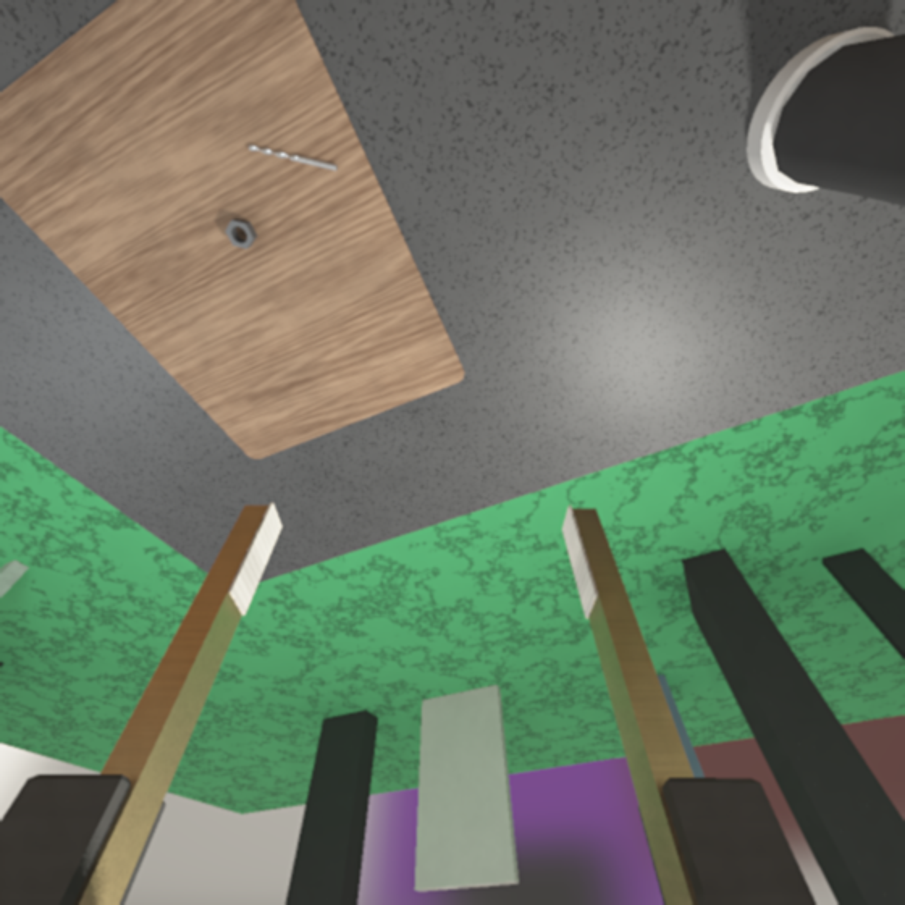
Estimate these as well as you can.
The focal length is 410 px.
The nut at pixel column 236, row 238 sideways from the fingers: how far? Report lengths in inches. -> Left 6.7 in
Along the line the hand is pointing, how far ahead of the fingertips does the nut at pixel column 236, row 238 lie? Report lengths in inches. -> 11.0 in
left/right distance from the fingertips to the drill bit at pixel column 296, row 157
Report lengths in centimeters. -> Left 10.8 cm
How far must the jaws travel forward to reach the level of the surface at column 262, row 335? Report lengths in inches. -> 11.2 in
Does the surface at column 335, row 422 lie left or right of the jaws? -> Left
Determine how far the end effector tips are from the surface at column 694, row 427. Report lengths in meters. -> 0.446 m
